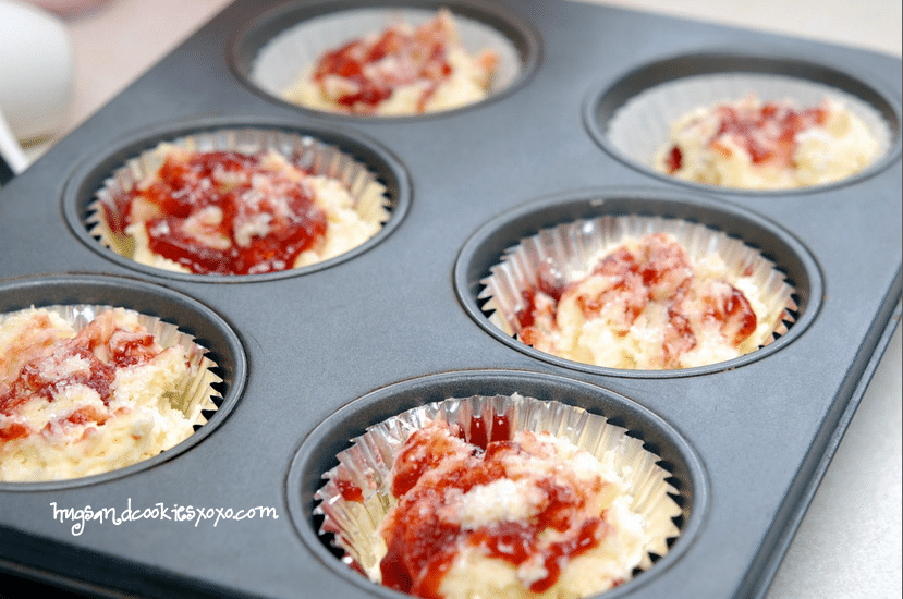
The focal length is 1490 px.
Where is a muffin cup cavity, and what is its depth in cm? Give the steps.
Pixel: (602, 232)
Edges: (459, 258), (815, 268)
Apparent size = sqrt((815 - 459)^2 + (268 - 258)^2) = 356 px
Actual size: about 7.3 cm
Depth = focal length * actual size / apparent size = 1490 * 7.3 / 356 = 30.6 cm
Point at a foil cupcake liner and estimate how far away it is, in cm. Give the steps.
Pixel: (461, 413)
Edges: (324, 478), (657, 459)
Apparent size = sqrt((657 - 324)^2 + (478 - 459)^2) = 334 px
Actual size: about 5.7 cm
Depth = focal length * actual size / apparent size = 1490 * 5.7 / 334 = 25.4 cm
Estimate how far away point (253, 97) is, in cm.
35.3
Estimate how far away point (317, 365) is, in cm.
26.5
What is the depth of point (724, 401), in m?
0.257
